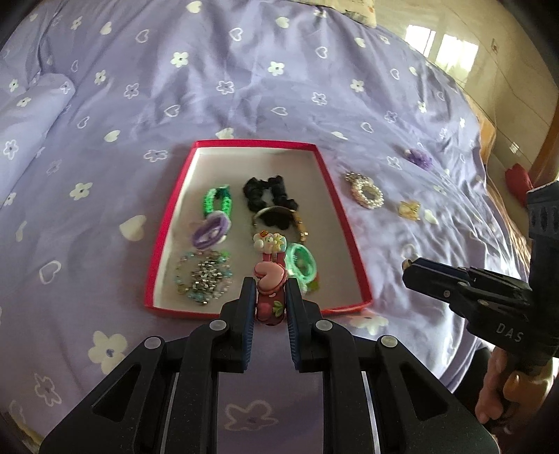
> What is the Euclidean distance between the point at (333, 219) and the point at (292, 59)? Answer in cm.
About 46.1 cm apart.
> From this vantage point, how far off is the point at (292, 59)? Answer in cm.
I'd say 43.2 cm.
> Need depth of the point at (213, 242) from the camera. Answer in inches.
9.0 in.
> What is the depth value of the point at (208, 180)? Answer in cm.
I'd estimate 30.8 cm.
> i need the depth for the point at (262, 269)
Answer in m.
The point at (262, 269) sits about 0.123 m away.
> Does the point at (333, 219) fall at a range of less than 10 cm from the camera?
No
